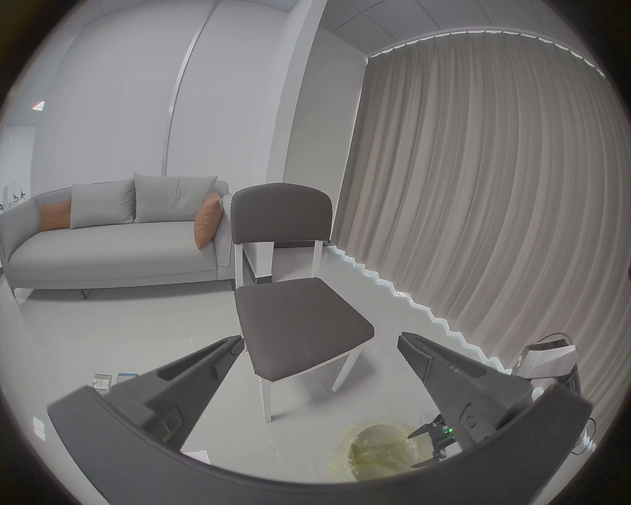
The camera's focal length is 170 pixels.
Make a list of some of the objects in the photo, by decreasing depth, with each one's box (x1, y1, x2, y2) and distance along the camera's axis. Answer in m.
1. orange pillow: [194, 191, 223, 249]; 0.854 m
2. dark grey chair: [231, 183, 374, 422]; 0.455 m
3. grey cushion: [235, 277, 374, 381]; 0.453 m

